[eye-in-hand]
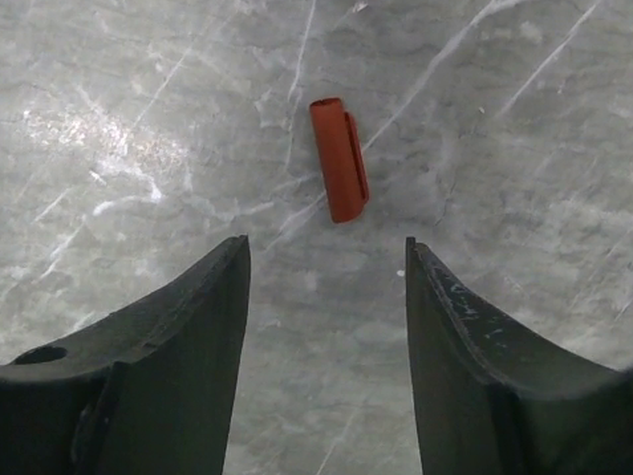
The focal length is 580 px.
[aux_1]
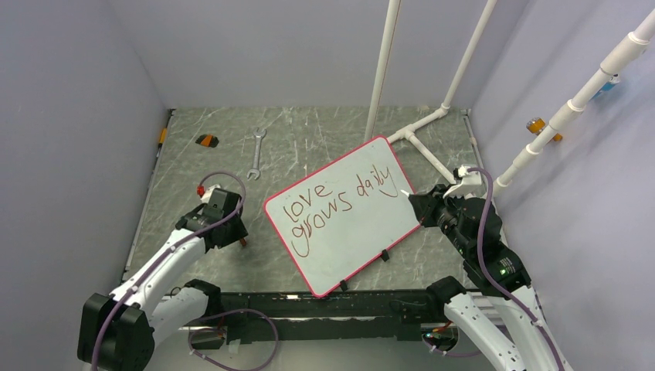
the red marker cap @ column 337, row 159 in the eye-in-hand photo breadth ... 1.5 centimetres
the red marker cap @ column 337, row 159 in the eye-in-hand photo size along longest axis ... 4.4 centimetres
